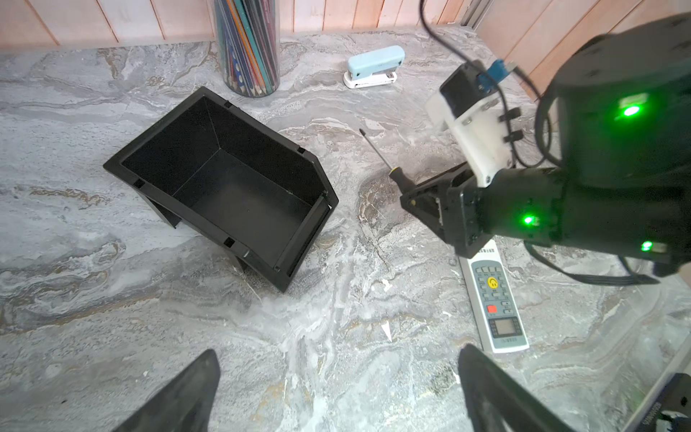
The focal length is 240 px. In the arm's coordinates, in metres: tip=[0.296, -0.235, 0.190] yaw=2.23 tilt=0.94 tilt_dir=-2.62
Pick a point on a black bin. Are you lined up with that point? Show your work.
Black bin: pixel (219, 173)
Where the gripper would land if lowered vertically: (303, 354)
Gap right in the image: about -0.118 m
Gap up in the image: about 0.192 m
Image right, in the arm's axes = (cos(yaw), sin(yaw)) = (cos(2.23), sin(2.23)) = (-0.612, 0.790)
Image up, in the arm's axes = (-sin(yaw), cos(yaw)) = (-0.790, -0.612)
Move = gap right * image right + gap up * image up = -0.118 * (-0.612, 0.790) + 0.192 * (-0.790, -0.612) = (-0.079, -0.211) m
Goal = tip + move = (0.296, -0.235) + (-0.079, -0.211) = (0.217, -0.446) m
Length of the move = sqrt((-0.079)^2 + (-0.211)^2) = 0.225 m
Lined up (within 0.02 m)? 0.225 >= 0.02, so no
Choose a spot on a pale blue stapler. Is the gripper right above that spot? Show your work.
Pale blue stapler: pixel (373, 66)
Where the gripper would land if lowered vertically: (303, 354)
Gap right in the image: about 0.086 m
Gap up in the image: about 0.397 m
Image right, in the arm's axes = (cos(yaw), sin(yaw)) = (cos(2.23), sin(2.23)) = (-0.612, 0.790)
Image up, in the arm's axes = (-sin(yaw), cos(yaw)) = (-0.790, -0.612)
Move = gap right * image right + gap up * image up = 0.086 * (-0.612, 0.790) + 0.397 * (-0.790, -0.612) = (-0.366, -0.175) m
Goal = tip + move = (0.296, -0.235) + (-0.366, -0.175) = (-0.070, -0.410) m
Length of the move = sqrt((-0.366)^2 + (-0.175)^2) = 0.406 m
Lined up (within 0.02 m)? 0.406 >= 0.02, so no
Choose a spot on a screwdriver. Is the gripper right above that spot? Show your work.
Screwdriver: pixel (406, 185)
Where the gripper would land if lowered vertically: (303, 354)
Gap right in the image: about 0.112 m
Gap up in the image: about 0.174 m
Image right, in the arm's axes = (cos(yaw), sin(yaw)) = (cos(2.23), sin(2.23)) = (-0.612, 0.790)
Image up, in the arm's axes = (-sin(yaw), cos(yaw)) = (-0.790, -0.612)
Move = gap right * image right + gap up * image up = 0.112 * (-0.612, 0.790) + 0.174 * (-0.790, -0.612) = (-0.206, -0.018) m
Goal = tip + move = (0.296, -0.235) + (-0.206, -0.018) = (0.090, -0.253) m
Length of the move = sqrt((-0.206)^2 + (-0.018)^2) = 0.207 m
Lined up (within 0.02 m)? 0.207 >= 0.02, so no
